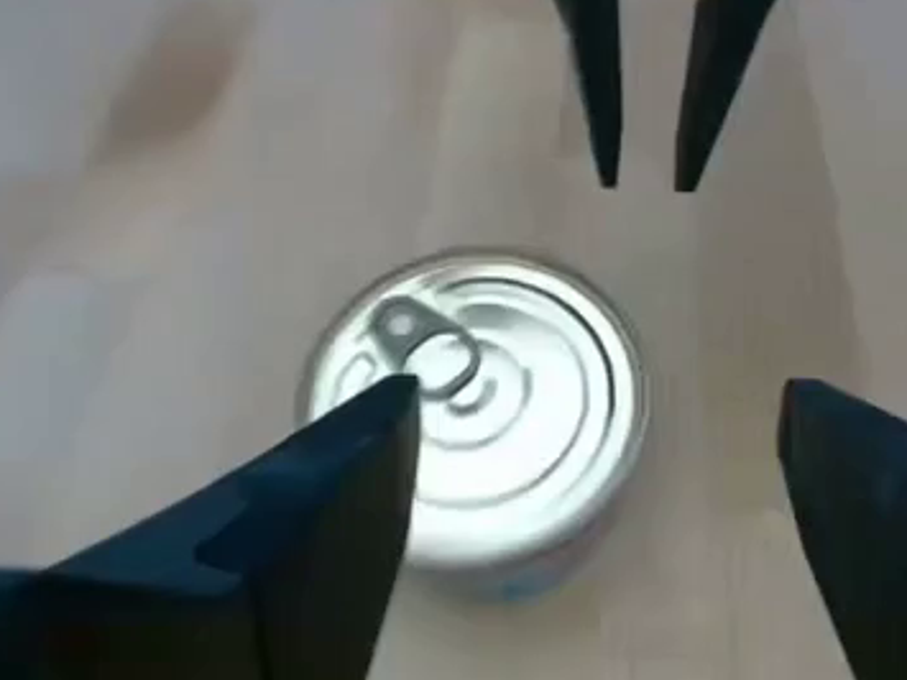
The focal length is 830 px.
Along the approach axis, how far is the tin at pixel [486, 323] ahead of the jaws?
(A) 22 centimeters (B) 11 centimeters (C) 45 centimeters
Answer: (B) 11 centimeters
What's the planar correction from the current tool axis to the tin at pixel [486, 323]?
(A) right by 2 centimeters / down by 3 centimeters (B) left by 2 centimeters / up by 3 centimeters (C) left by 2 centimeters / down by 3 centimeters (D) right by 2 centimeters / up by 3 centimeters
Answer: (C) left by 2 centimeters / down by 3 centimeters
